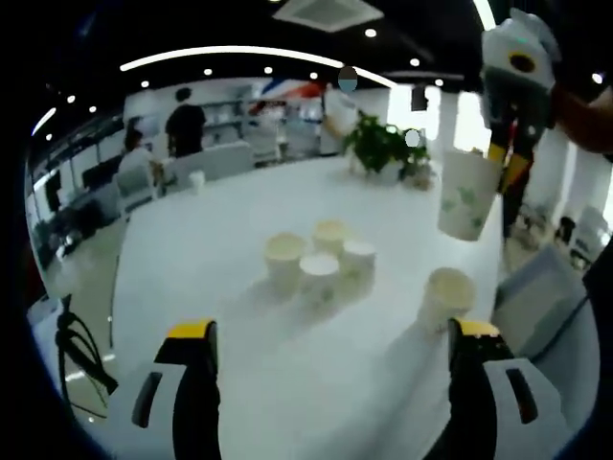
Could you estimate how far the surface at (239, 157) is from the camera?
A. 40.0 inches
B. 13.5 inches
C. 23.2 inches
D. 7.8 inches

A

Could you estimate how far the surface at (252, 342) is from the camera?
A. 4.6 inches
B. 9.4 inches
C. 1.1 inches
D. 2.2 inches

B

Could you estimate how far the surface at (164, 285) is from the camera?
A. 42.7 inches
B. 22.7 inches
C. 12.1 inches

C

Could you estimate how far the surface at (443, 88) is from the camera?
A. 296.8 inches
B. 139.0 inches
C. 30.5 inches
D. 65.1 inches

B

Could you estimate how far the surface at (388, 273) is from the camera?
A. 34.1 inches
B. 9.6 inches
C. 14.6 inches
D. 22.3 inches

C

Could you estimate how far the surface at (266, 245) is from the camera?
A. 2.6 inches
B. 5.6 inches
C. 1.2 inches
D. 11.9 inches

D

